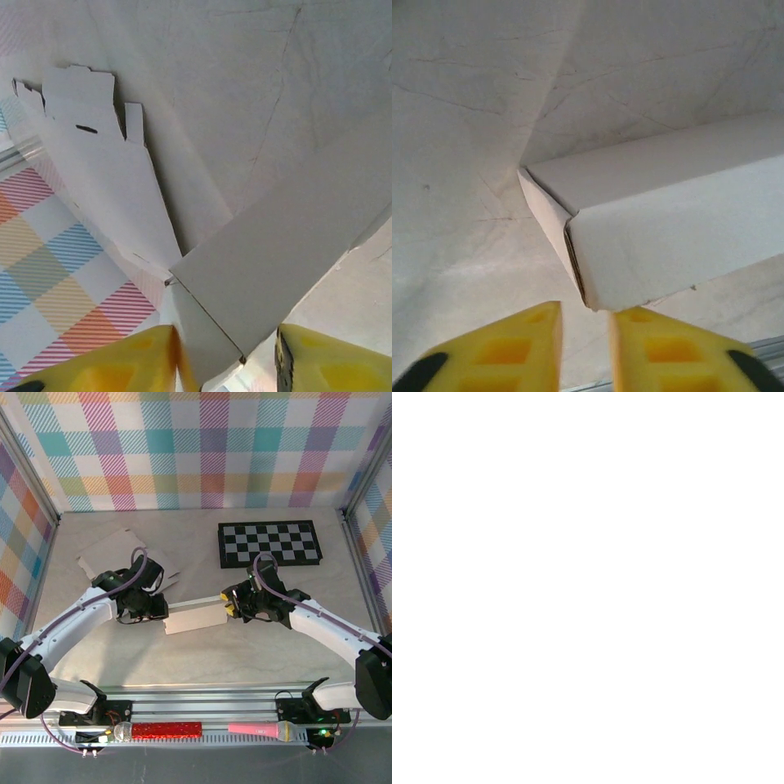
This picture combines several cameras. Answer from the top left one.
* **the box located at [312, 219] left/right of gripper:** Right.
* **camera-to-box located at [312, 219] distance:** 0.105 metres.
